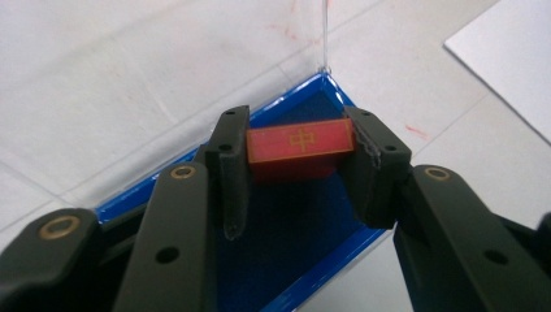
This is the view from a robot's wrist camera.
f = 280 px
Camera-to-pixel (333, 104) range? Report lengths in cm. No need to be exact. Digits only.

15

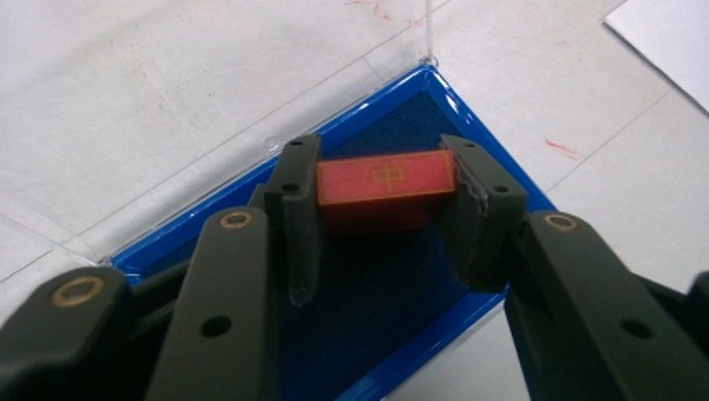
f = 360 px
Camera-to-pixel (137, 371) range? Report lengths in cm. No need to be exact. Digits only.

6

